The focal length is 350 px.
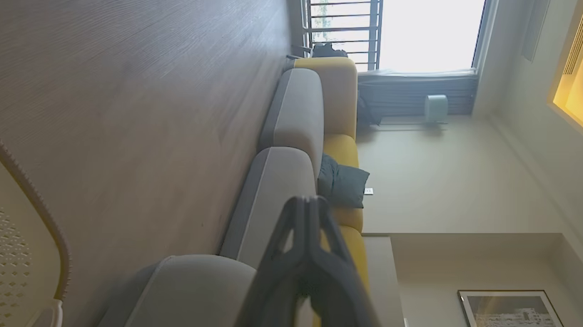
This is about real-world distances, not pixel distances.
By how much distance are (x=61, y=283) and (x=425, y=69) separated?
3.70m

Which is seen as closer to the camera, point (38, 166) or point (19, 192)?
point (19, 192)

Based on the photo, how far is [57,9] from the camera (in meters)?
0.63

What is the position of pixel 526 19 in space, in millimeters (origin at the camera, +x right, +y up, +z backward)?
(2101, 1293, -2953)

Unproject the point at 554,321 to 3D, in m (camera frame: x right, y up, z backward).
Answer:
(1.649, -0.998, -2.038)

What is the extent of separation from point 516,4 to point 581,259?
2.21m

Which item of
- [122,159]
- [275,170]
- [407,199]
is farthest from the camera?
[407,199]

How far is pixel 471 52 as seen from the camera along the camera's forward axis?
3.42 metres

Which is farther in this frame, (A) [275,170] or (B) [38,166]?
(A) [275,170]

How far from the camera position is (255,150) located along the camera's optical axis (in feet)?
6.58

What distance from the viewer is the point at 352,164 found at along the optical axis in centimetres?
259.1

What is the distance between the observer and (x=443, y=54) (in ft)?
11.40

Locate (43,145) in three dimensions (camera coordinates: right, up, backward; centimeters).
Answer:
(-41.5, 3.0, -60.8)

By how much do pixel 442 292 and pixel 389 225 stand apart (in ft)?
1.84

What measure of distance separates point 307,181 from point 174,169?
2.429 feet

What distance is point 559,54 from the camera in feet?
8.42

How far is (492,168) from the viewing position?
287.9 centimetres

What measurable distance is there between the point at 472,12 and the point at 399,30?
2.298 feet

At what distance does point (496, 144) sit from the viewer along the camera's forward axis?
10.334 ft

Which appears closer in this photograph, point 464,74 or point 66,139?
point 66,139

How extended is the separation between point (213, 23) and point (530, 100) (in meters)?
2.89

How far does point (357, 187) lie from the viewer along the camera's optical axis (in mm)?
2228

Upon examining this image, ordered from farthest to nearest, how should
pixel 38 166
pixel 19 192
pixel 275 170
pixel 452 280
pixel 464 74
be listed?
pixel 464 74 → pixel 452 280 → pixel 275 170 → pixel 38 166 → pixel 19 192
